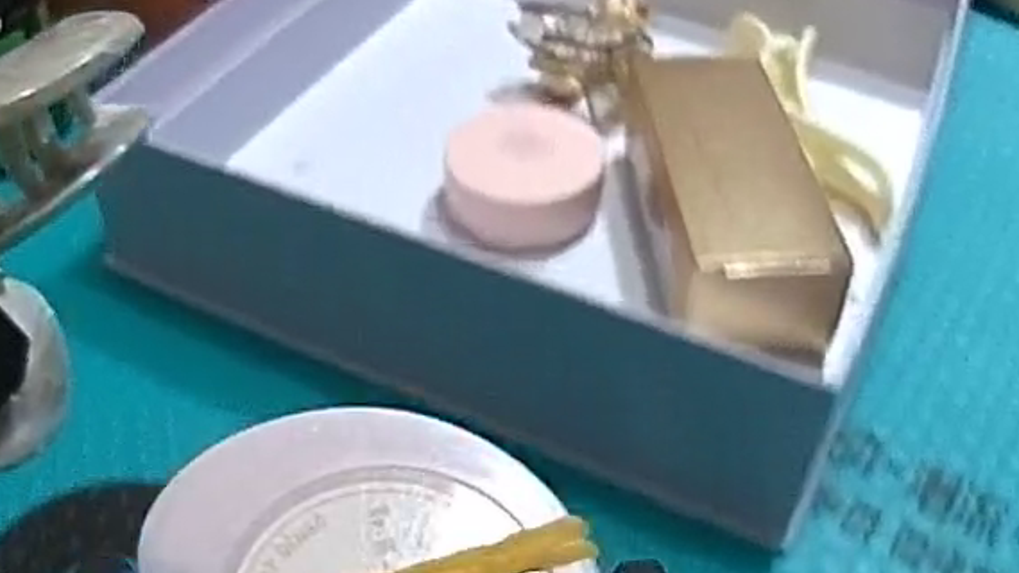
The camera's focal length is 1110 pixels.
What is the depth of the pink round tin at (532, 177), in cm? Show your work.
Actual size ≈ 4.8 cm
Edges: (443, 166), (601, 187)
Size in the image = √((601 - 443)² + (187 - 166)²) = 159 px
Distance = focal length × actual size / size in the image = 1110 × 4.8 / 159 = 33.5 cm
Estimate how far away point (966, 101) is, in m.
0.371
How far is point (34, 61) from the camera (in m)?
0.185
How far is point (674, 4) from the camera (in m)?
0.419
